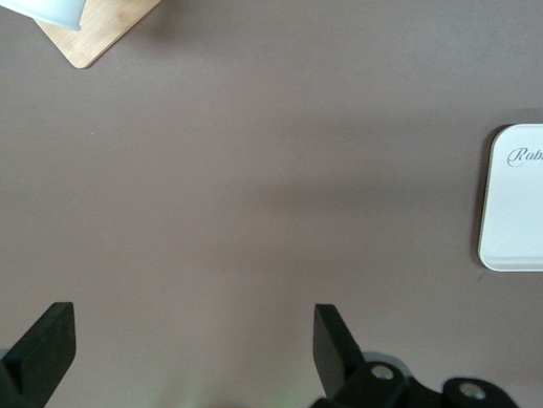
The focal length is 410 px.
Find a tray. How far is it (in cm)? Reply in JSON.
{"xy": [516, 200], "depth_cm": 58.3}
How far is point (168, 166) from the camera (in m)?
0.593
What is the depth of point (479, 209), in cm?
59.3
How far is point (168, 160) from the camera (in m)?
0.591
